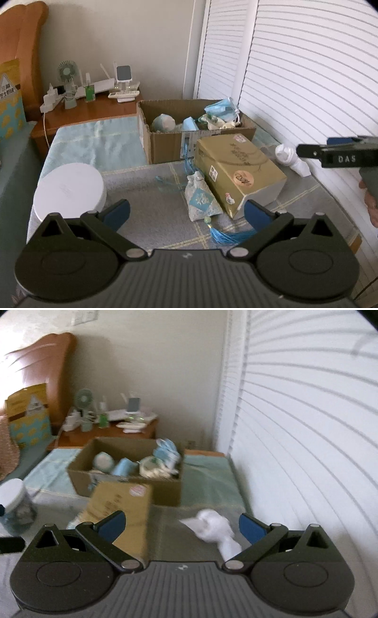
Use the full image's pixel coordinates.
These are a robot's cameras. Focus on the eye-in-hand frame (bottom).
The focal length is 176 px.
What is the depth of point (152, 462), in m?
0.368
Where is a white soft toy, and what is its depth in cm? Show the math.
Location: (212, 529)
Endpoints: (205, 541), (226, 518)
Apparent span = √((226 - 205)² + (541 - 518)²) = 31 px
Physical span ≈ 4.4 cm
Depth = focal length · physical span / apparent span = 176 · 4.4 / 31 = 25.0 cm
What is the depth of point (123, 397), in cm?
88.9
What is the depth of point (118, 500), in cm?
23.8
